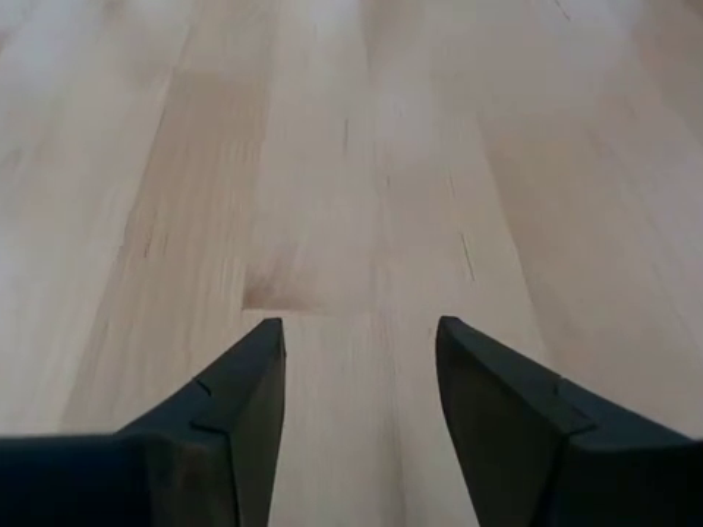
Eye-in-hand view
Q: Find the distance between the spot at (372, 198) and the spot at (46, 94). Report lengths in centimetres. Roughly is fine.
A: ~16 centimetres
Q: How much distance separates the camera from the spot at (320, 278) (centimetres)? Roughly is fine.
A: ~16 centimetres
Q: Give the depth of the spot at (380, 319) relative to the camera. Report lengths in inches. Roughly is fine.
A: ~6 inches
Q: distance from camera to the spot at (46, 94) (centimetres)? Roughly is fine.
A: ~21 centimetres
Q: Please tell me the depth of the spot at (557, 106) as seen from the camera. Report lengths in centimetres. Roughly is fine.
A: ~22 centimetres
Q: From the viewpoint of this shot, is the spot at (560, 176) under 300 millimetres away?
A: yep
